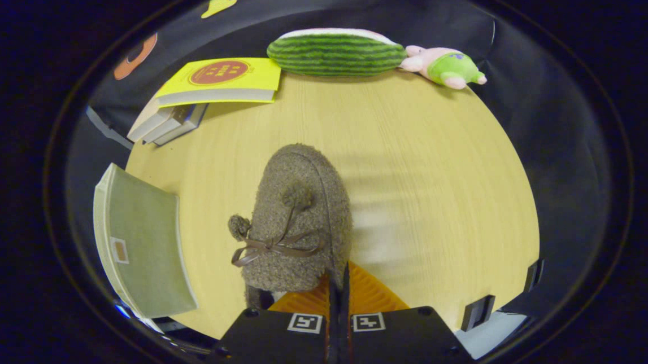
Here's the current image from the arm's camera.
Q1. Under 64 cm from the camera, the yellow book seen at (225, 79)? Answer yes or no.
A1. yes

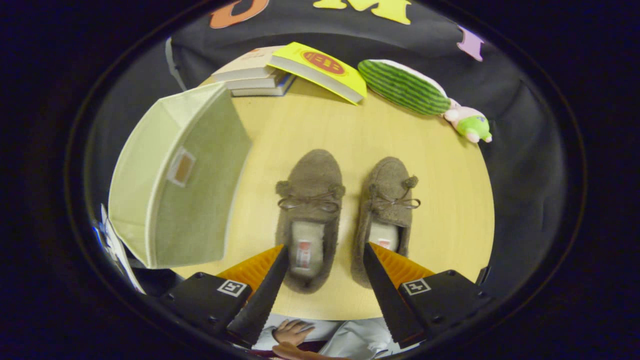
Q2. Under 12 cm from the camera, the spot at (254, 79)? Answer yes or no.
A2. no

